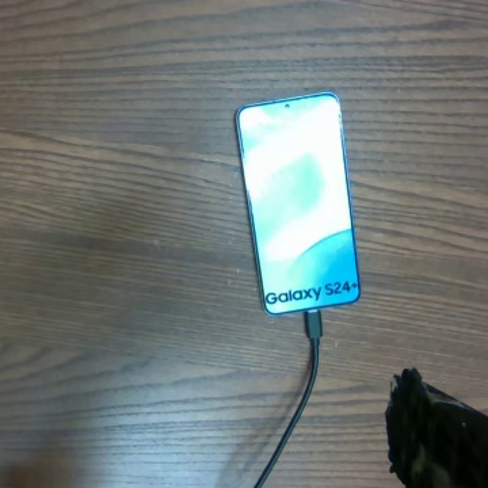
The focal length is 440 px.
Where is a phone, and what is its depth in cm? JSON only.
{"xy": [290, 129], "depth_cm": 31.9}
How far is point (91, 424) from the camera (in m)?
0.354
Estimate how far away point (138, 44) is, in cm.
31.9
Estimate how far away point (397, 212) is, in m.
0.336
